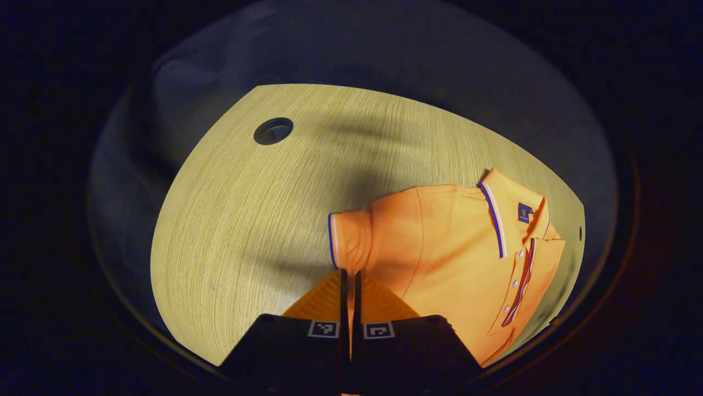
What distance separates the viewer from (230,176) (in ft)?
0.596

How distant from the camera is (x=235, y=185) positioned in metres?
0.177

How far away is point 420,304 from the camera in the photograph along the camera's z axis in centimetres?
13.7

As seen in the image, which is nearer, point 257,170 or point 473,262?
point 473,262

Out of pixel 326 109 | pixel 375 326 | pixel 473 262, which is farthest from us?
pixel 326 109

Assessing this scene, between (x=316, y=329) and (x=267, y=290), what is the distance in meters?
0.101

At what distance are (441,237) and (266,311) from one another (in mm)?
196

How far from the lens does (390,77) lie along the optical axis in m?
0.208

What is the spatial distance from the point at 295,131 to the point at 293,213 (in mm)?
125

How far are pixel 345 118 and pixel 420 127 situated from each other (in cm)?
10.5

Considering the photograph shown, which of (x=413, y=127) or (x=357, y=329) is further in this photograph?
(x=413, y=127)

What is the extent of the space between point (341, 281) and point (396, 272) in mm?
55

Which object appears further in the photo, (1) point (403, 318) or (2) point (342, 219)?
(2) point (342, 219)

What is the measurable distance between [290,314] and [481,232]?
209 mm

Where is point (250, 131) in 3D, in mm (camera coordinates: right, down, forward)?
(-150, -119, 210)

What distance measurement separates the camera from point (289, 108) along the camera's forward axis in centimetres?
22.4

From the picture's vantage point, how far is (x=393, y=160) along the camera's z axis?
18.7 cm

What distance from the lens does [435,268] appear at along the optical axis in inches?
5.87

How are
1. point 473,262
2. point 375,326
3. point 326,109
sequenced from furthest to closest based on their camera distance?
point 326,109 → point 473,262 → point 375,326

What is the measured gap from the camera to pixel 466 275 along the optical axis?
145 millimetres

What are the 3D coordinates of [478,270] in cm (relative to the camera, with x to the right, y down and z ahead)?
(14.4, 8.8, 14.7)

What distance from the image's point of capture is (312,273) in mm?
146

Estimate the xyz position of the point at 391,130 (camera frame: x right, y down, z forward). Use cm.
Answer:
(5.0, -10.4, 20.4)
